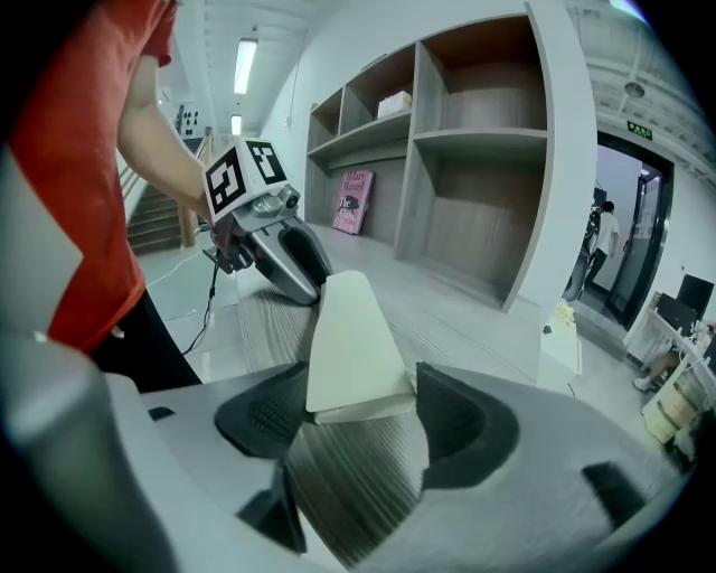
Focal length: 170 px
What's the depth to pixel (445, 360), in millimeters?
142
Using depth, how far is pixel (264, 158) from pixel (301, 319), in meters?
0.177
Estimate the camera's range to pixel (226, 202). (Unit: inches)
5.1
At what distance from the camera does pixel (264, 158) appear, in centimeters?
14.0
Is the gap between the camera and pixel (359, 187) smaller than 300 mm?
no
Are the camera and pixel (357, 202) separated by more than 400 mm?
yes
